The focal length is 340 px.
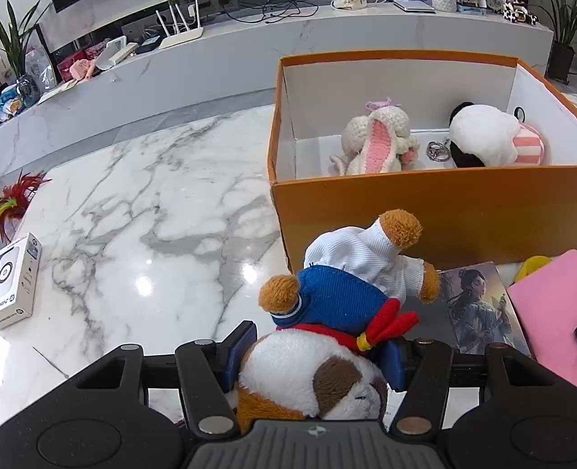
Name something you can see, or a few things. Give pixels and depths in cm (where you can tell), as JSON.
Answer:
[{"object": "crocheted rabbit", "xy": [380, 137], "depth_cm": 27.8}, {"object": "orange box", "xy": [450, 203], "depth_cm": 19.5}, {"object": "white carton", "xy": [14, 282]}, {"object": "marble table", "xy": [143, 225], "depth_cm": 35.1}, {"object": "plush dog", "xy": [337, 320], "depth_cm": 10.9}, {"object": "key ring", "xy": [437, 151]}]

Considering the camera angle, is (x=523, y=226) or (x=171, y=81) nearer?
(x=523, y=226)

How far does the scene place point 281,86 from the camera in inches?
11.62

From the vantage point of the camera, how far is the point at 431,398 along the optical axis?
0.212 feet

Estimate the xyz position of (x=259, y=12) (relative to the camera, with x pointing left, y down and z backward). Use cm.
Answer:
(14.4, -98.8, -126.8)

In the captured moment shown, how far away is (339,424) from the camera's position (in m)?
0.059

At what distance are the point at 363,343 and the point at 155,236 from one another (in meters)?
0.287

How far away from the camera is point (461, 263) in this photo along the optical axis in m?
0.247

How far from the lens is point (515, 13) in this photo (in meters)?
1.019

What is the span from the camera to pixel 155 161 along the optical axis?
1.411ft

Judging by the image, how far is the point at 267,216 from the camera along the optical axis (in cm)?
32.8

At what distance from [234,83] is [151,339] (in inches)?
50.16

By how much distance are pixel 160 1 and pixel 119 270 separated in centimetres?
146.4

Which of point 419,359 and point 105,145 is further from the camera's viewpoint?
point 105,145

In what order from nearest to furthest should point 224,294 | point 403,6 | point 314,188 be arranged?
point 314,188
point 224,294
point 403,6

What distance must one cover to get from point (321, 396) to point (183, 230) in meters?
0.276

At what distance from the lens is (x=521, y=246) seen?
0.754ft

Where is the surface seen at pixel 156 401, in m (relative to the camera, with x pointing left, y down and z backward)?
(0.104, 0.127, -0.223)
